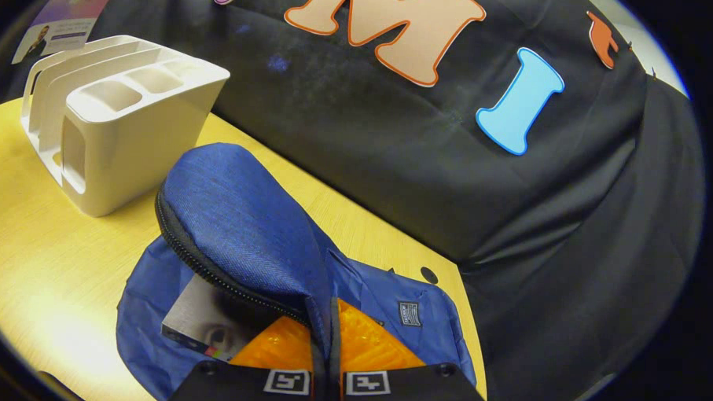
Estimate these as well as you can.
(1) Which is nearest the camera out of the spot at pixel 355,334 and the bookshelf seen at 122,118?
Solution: spot at pixel 355,334
